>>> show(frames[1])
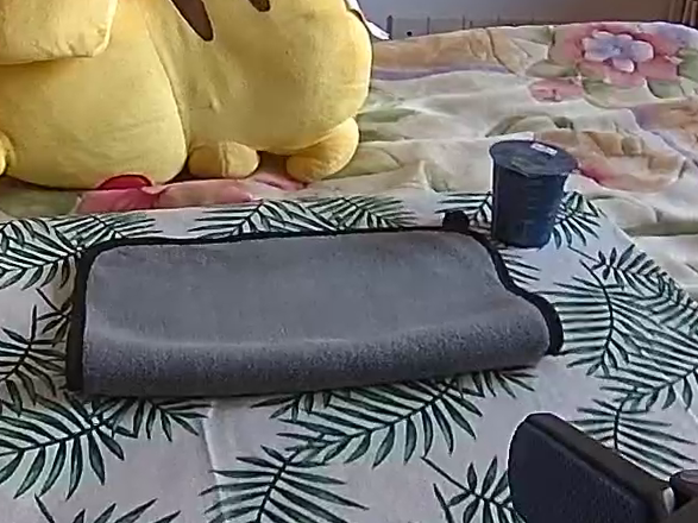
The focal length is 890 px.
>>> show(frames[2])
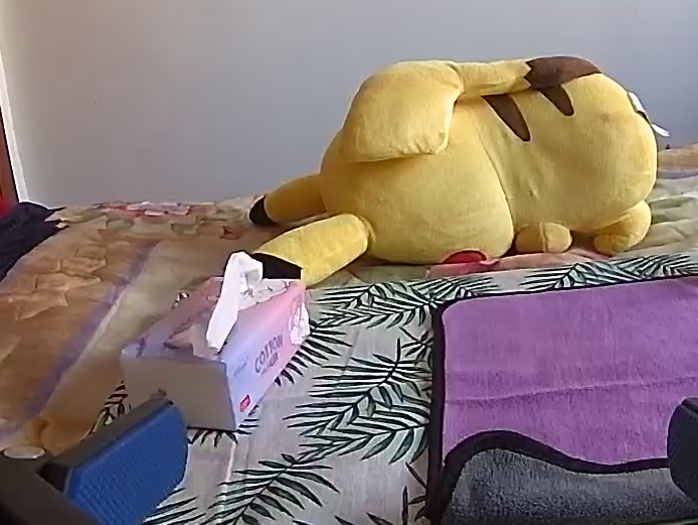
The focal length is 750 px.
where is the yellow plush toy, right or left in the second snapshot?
right
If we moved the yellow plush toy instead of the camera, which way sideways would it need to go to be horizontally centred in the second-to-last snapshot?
right
